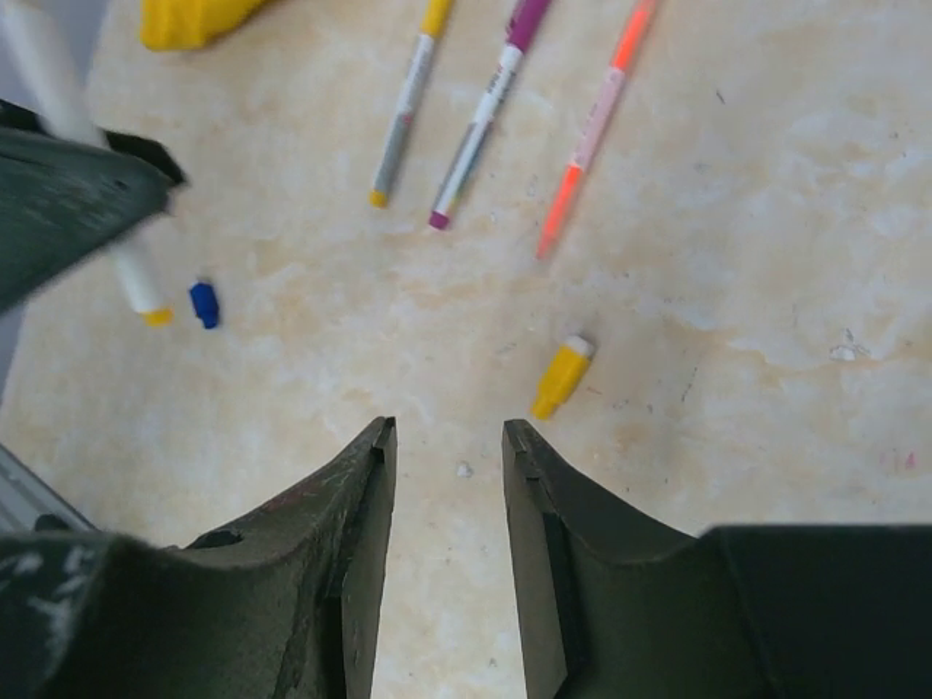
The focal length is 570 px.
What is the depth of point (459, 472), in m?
0.287
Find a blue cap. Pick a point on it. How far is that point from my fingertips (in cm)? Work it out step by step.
Where the fingertips would meet: pixel (451, 431), depth ≈ 14.9 cm
Blue cap: pixel (206, 305), depth ≈ 39.1 cm
Ahead = object depth − fingertip depth = 39.1 − 14.9 = 24.2 cm
Right of the fingertips ≈ -17.5 cm
Down from the fingertips ≈ -5.4 cm
Straight-line distance = √(ahead² + right² + down²) = √(24.2² + (-17.5)² + (-5.4)²) = 30.3 cm
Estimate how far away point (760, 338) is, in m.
0.225
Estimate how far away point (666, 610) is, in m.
0.046
